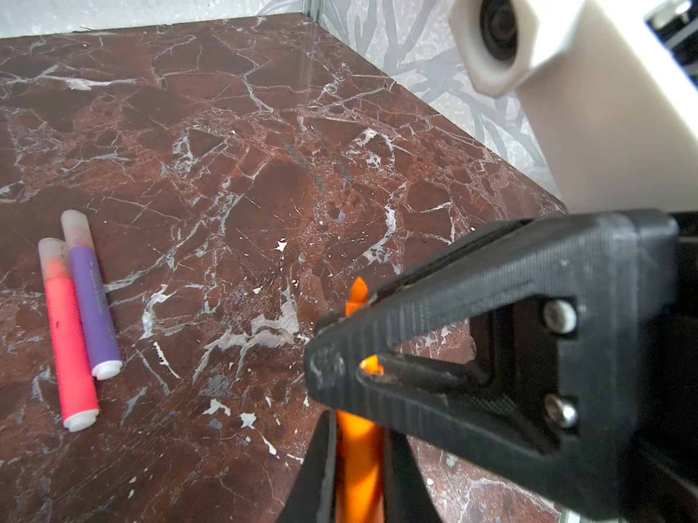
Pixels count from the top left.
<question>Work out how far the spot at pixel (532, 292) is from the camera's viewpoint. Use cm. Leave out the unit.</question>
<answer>6.5</answer>
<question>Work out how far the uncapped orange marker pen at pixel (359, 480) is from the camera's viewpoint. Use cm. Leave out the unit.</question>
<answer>6.7</answer>
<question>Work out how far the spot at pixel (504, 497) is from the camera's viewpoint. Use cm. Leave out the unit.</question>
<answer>21.6</answer>
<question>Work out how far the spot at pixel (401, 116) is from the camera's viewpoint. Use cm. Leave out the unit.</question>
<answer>48.2</answer>
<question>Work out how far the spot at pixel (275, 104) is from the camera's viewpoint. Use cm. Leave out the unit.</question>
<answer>41.3</answer>
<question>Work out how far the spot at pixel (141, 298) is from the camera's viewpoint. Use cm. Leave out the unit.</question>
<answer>23.3</answer>
